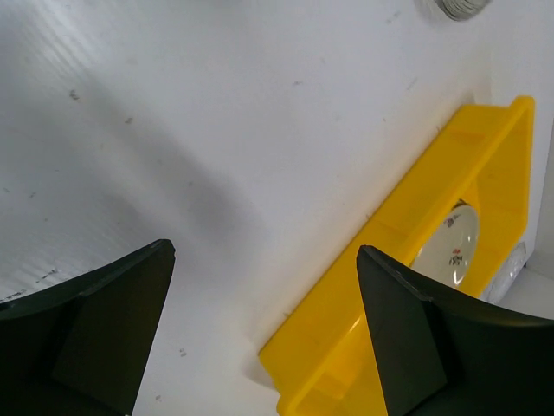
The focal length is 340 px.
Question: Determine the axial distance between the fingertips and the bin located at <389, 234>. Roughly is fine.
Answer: ~0.09 meters.

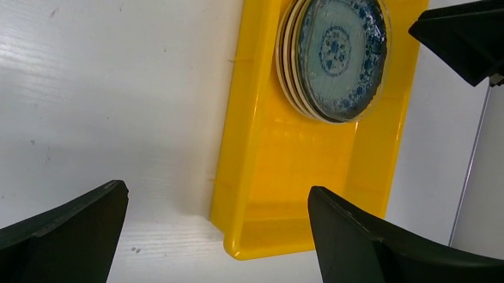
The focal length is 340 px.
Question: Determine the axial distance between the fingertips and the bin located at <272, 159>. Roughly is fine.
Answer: ~0.16 meters.

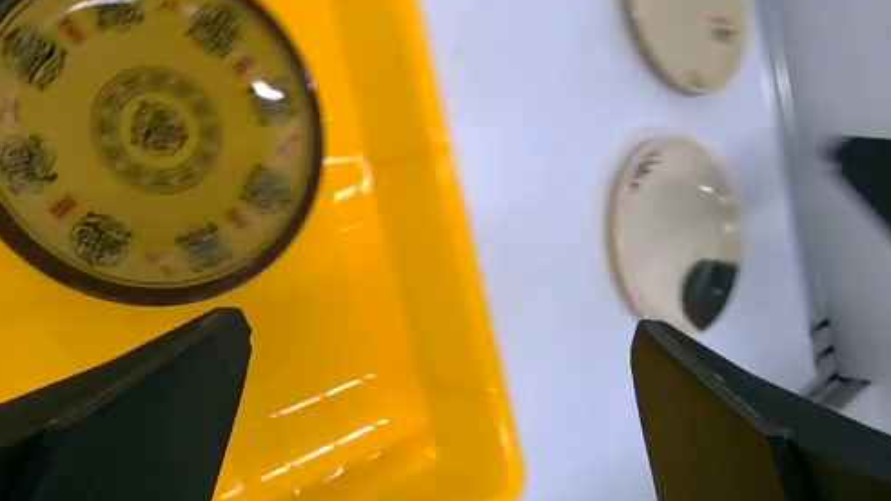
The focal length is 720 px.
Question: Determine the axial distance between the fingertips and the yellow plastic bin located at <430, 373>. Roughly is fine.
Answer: ~0.12 meters.

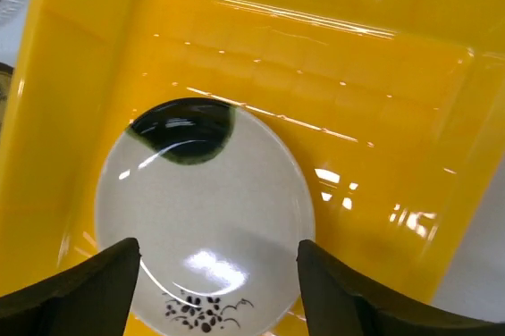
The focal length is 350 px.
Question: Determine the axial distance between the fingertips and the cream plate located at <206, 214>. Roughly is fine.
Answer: ~0.05 meters.

